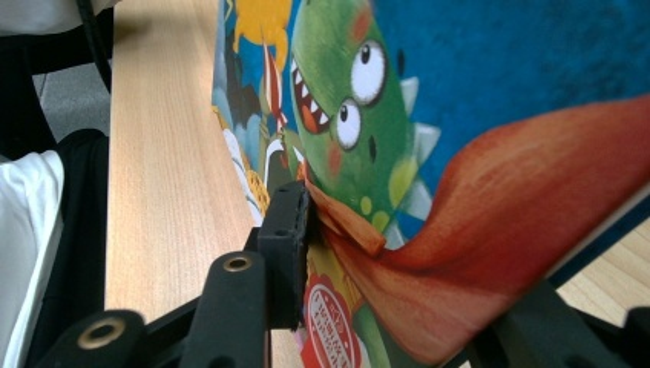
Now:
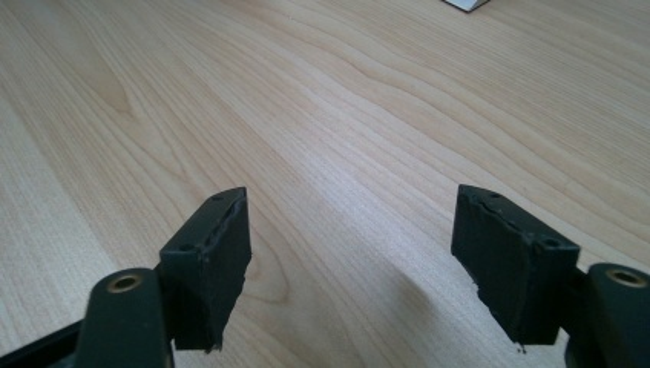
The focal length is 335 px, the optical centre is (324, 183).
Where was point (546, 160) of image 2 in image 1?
out of view
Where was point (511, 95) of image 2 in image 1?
out of view
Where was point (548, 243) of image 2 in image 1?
on the gripper
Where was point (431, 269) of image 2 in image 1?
out of view
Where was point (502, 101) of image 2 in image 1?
out of view
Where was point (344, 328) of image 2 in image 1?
out of view
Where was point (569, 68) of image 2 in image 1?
out of view
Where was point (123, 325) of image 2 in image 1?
on the gripper
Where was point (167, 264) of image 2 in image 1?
on the gripper
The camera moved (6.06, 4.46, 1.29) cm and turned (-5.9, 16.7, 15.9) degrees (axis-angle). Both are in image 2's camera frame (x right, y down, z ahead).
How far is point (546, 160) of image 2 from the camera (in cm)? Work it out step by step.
Same point in image 1: out of view, so can't triangulate
Depth by eye ≈ 15.2 cm
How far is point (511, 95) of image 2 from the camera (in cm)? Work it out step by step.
Same point in image 1: out of view, so can't triangulate
Depth by eye ≈ 17.6 cm
